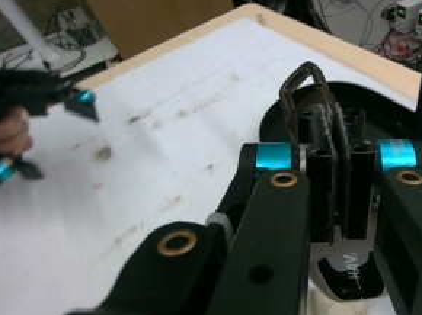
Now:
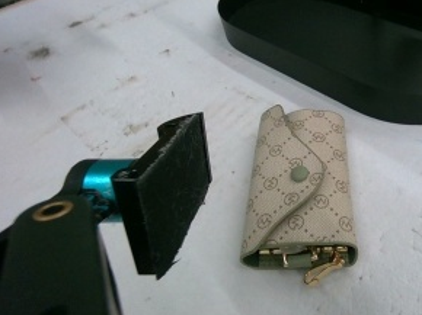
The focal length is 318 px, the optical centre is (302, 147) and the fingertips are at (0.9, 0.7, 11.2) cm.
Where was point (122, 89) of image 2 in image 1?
[169, 211]
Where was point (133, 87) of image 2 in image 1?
[177, 211]
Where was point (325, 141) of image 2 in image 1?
out of view
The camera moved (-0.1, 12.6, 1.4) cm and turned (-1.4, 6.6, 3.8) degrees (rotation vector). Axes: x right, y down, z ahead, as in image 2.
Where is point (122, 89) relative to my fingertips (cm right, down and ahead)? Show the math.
Same point in image 1: (169, 211)
Lens distortion: small
With the camera's turn undone = (169, 211) rotated by (1.4, -6.6, -3.8) degrees = (129, 217)
Shift in y = 217 - 89 = 128 px
Pixels from centre = 217 - 147 = 70 px
Depth = (focal length * move down - pixels from centre * move ahead) / shift = (318 * 12.6 - 70 * 1.4) / 128 = (4006.8 - 98) / 128 = 3908.8 / 128 = 30.5 cm
Right of the camera: about -17.4 cm
Down from the camera: about -5.7 cm
Offset = (right, down, depth) - fingertips = (-17.4, -5.7, 30.5) - (0.9, 0.7, 11.2) = (-18.3, -6.4, 19.3) cm
Between the fingers? no
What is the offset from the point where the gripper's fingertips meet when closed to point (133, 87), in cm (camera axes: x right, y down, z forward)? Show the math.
Same point in image 1: (177, 211)
Lens distortion: small
With the camera's turn undone = (177, 211) rotated by (1.4, -6.6, -3.8) degrees = (138, 216)
Shift in y = 216 - 87 = 129 px
Pixels from centre = 216 - 147 = 69 px
Depth = (focal length * move down - pixels from centre * move ahead) / shift = (318 * 12.6 - 69 * 1.4) / 129 = (4006.8 - 96.6) / 129 = 3910.2 / 129 = 30.3 cm
Right of the camera: about -16.3 cm
Down from the camera: about -5.8 cm
Offset = (right, down, depth) - fingertips = (-16.3, -5.8, 30.3) - (0.9, 0.7, 11.2) = (-17.2, -6.5, 19.1) cm
Between the fingers? no
